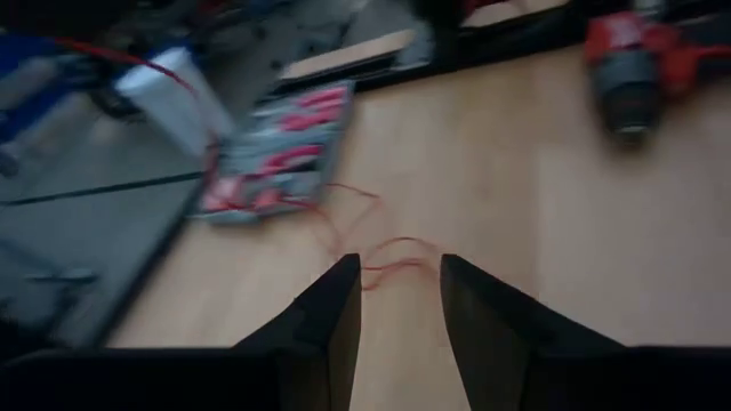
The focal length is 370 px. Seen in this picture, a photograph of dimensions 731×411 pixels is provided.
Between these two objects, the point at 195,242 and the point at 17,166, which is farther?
the point at 17,166

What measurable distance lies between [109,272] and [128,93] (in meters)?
1.091

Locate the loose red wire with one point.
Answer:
[402,264]

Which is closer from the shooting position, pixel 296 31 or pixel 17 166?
pixel 296 31

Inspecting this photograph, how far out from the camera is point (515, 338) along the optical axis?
6.4cm

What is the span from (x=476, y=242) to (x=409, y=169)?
135 millimetres

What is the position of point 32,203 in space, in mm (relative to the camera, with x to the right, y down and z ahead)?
(-3255, -47, 3551)

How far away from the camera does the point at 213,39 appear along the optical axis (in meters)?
4.203

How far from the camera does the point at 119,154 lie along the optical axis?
3488 millimetres

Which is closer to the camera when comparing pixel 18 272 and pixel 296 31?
pixel 18 272

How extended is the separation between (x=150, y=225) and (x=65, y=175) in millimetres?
2266

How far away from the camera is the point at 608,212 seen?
295 millimetres

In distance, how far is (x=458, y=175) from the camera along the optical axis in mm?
392

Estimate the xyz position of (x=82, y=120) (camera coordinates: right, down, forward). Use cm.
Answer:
(-374.1, -115.9, 480.1)

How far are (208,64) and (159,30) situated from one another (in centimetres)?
113.2

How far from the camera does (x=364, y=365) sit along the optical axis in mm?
298

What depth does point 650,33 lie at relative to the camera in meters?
0.334

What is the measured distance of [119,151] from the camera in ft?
11.608
